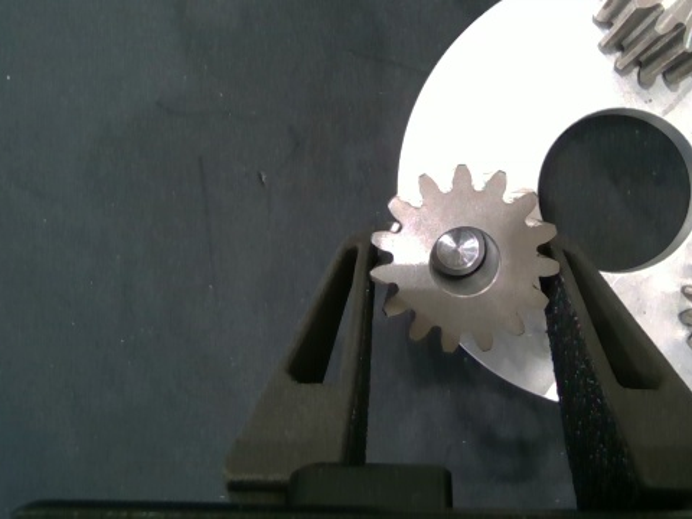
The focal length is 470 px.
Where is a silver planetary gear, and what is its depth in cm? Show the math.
Pixel: (466, 267)
Edges: (461, 166), (468, 334)
Size in pixels = √((468 − 461)² + (334 − 166)²) = 168 px
Physical size ≈ 3.8 cm
Distance from the camera = focal length × physical size / size in pixels = 470 × 3.8 / 168 = 10.6 cm
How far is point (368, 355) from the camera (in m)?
0.098
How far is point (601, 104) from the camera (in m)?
0.143
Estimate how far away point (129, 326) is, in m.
0.161
